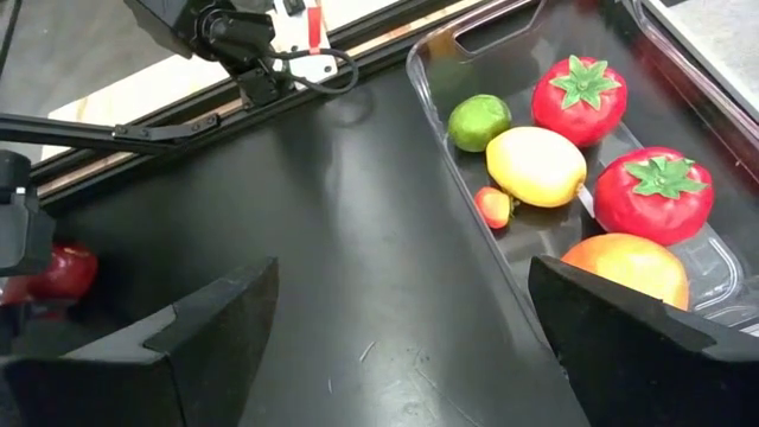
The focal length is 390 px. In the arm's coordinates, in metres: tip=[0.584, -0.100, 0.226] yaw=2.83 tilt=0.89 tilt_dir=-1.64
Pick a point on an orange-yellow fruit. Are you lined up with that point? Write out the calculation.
Orange-yellow fruit: at (626, 267)
Spot straight below the gripper: (471, 365)
Offset right in the picture ≈ 0.098 m
Offset up in the picture ≈ 0.040 m
Picture right, in the arm's axes = (cos(yaw), sin(yaw)) = (cos(2.83), sin(2.83)) = (-0.952, 0.307)
Picture up, in the arm's axes = (-sin(yaw), cos(yaw)) = (-0.307, -0.952)
Move = offset right * picture right + offset up * picture up = 0.098 * (-0.952, 0.307) + 0.040 * (-0.307, -0.952) = (-0.106, -0.008) m
Goal = tip + move = (0.584, -0.100) + (-0.106, -0.008) = (0.478, -0.108) m
Distance to move = sqrt((-0.106)^2 + (-0.008)^2) = 0.106 m
Lined up (within 0.02 m)? 0.106 >= 0.02, so no
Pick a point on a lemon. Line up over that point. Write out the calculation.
Lemon: at (536, 166)
Spot straight below the gripper: (471, 365)
Offset right in the picture ≈ 0.067 m
Offset up in the picture ≈ 0.129 m
Picture right, in the arm's axes = (cos(yaw), sin(yaw)) = (cos(2.83), sin(2.83)) = (-0.952, 0.307)
Picture up, in the arm's axes = (-sin(yaw), cos(yaw)) = (-0.307, -0.952)
Move = offset right * picture right + offset up * picture up = 0.067 * (-0.952, 0.307) + 0.129 * (-0.307, -0.952) = (-0.103, -0.102) m
Goal = tip + move = (0.584, -0.100) + (-0.103, -0.102) = (0.481, -0.202) m
Distance to move = sqrt((-0.103)^2 + (-0.102)^2) = 0.145 m
Lined up to begin with (within 0.02 m)? 0.145 >= 0.02, so no
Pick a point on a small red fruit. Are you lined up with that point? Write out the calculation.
Small red fruit: at (495, 206)
Spot straight below the gripper: (471, 365)
Offset right in the picture ≈ 0.034 m
Offset up in the picture ≈ 0.111 m
Picture right, in the arm's axes = (cos(yaw), sin(yaw)) = (cos(2.83), sin(2.83)) = (-0.952, 0.307)
Picture up, in the arm's axes = (-sin(yaw), cos(yaw)) = (-0.307, -0.952)
Move = offset right * picture right + offset up * picture up = 0.034 * (-0.952, 0.307) + 0.111 * (-0.307, -0.952) = (-0.066, -0.095) m
Goal = tip + move = (0.584, -0.100) + (-0.066, -0.095) = (0.518, -0.195) m
Distance to move = sqrt((-0.066)^2 + (-0.095)^2) = 0.116 m
Lined up (within 0.02 m)? 0.116 >= 0.02, so no
